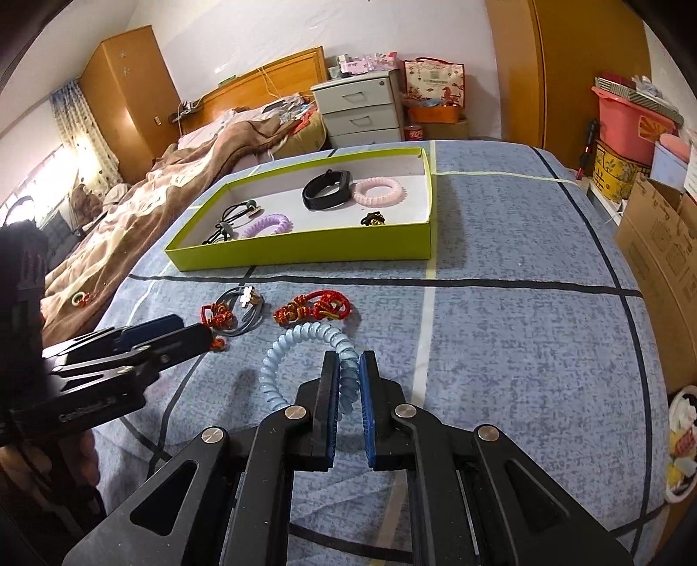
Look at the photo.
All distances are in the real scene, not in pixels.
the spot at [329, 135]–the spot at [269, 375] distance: 142 cm.
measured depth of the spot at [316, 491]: 10 cm.
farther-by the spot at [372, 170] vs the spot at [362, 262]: 8 cm.
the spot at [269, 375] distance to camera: 13 cm.
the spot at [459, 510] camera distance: 4 cm.
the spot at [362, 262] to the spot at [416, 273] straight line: 4 cm.
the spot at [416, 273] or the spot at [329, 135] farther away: The spot at [329, 135].
